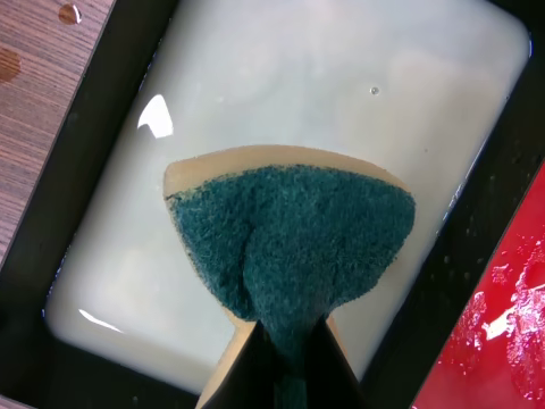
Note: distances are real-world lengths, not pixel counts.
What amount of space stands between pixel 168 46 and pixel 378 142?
11.5 centimetres

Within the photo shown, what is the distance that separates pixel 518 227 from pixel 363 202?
16.1 centimetres

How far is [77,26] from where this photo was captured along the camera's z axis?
183mm

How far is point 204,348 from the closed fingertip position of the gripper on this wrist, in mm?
120

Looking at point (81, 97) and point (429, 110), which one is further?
point (429, 110)

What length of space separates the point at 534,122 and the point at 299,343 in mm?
160

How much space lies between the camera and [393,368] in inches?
7.28

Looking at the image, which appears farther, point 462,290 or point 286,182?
point 462,290

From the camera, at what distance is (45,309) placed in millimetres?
194

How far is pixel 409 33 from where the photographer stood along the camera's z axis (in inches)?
7.21

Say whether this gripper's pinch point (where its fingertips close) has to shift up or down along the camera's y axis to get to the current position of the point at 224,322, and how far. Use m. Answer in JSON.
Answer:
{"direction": "down", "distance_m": 0.029}

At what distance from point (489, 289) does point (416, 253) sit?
5.0cm

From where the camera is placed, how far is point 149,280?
0.195 meters

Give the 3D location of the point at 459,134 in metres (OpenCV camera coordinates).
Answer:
(0.099, -0.037, 0.189)

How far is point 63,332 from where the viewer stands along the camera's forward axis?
0.195 meters

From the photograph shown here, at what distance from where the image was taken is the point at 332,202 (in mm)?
82

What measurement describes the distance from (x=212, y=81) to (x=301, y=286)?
136 millimetres

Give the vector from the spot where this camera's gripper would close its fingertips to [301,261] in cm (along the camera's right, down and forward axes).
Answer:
(0.2, -2.1, -1.4)

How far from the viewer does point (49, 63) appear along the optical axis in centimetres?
18.5

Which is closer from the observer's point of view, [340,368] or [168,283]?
[340,368]

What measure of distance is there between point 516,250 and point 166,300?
193 mm

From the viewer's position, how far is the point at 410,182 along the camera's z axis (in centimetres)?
19.1

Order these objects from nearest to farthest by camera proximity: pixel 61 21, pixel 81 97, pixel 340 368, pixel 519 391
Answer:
pixel 340 368 → pixel 81 97 → pixel 61 21 → pixel 519 391

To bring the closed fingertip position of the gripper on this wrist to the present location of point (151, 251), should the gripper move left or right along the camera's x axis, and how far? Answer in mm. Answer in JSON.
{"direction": "left", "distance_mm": 67}

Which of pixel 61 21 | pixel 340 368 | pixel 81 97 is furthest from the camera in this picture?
pixel 61 21

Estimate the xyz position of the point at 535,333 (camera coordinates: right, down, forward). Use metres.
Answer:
(0.153, 0.075, 0.203)

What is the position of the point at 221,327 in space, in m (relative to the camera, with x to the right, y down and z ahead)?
(-0.027, 0.066, 0.199)
